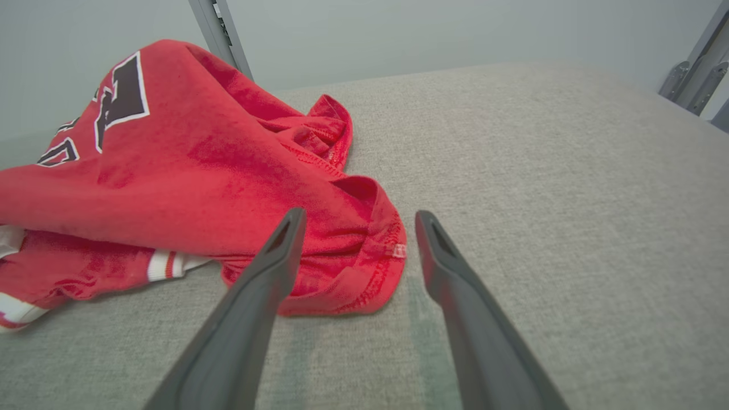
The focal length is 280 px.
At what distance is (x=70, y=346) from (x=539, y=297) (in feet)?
0.72

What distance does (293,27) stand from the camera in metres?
0.53

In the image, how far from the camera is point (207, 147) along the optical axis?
0.483 ft

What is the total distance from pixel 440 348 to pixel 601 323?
69mm

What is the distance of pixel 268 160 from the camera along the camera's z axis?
0.14m

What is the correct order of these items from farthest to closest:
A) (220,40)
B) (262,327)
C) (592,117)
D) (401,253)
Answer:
(220,40) > (592,117) > (401,253) > (262,327)

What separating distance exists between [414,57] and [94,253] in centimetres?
59.4

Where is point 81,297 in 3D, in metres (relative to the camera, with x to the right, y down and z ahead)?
(-0.140, 0.047, 0.132)

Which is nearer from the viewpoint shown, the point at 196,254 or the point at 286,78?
the point at 196,254

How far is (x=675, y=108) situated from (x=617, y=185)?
0.497ft

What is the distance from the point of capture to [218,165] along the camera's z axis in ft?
0.48

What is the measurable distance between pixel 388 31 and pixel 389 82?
0.971 feet

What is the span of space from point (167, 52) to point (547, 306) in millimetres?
235

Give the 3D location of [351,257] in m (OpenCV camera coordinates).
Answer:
(-0.006, 0.027, 0.137)

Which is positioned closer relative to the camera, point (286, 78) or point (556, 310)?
point (556, 310)

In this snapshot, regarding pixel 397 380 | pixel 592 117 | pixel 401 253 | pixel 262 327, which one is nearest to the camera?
pixel 262 327

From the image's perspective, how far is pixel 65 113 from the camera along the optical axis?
0.60 metres

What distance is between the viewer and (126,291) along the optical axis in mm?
142

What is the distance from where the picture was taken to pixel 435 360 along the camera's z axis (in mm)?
110

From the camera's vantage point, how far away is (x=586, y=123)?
0.702ft

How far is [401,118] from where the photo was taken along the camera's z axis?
0.783 ft

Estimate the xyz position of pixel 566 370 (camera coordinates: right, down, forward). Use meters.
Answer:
(0.078, 0.064, 0.103)

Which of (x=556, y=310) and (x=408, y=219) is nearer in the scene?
(x=556, y=310)
